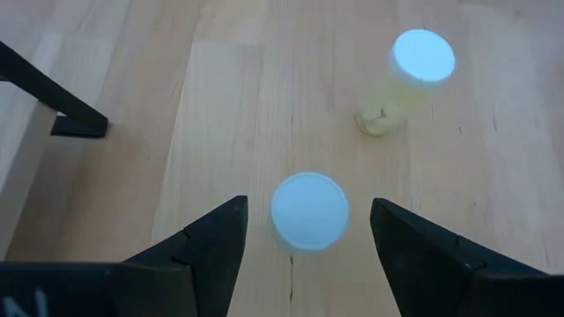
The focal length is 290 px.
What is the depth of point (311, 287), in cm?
14.5
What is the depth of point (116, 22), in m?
0.19
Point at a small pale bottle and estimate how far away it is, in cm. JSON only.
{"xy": [421, 62], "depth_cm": 11.6}
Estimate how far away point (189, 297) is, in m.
0.06
